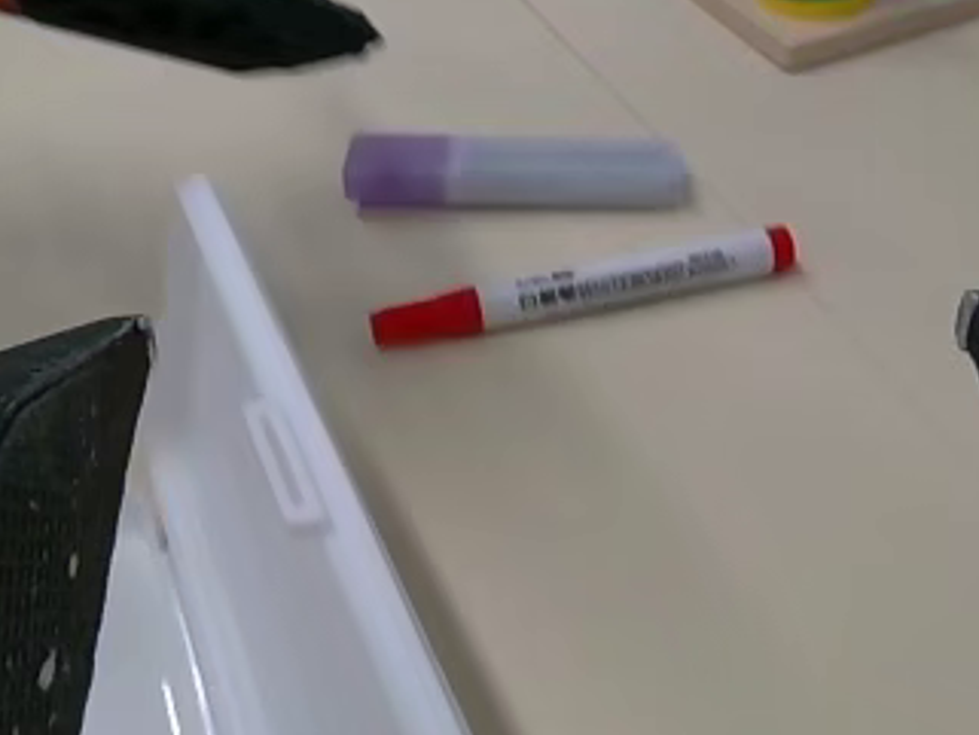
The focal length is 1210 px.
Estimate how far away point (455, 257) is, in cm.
38.6
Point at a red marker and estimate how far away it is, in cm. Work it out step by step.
Position in the image: (748, 254)
Edge pixels: (372, 332), (794, 247)
Span in pixels = sqrt((794 - 372)^2 + (332 - 247)^2) = 430 px
Real span: about 13.1 cm
Depth = focal length * real span / span in pixels = 1210 * 13.1 / 430 = 36.9 cm
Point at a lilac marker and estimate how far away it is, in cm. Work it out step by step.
Position in the image: (394, 169)
Edge pixels: (346, 172), (687, 172)
Span in pixels = 687 - 346 = 341 px
Real span: about 11.3 cm
Depth = focal length * real span / span in pixels = 1210 * 11.3 / 341 = 40.1 cm
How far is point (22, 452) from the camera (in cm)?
7.6
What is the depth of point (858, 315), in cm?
35.2
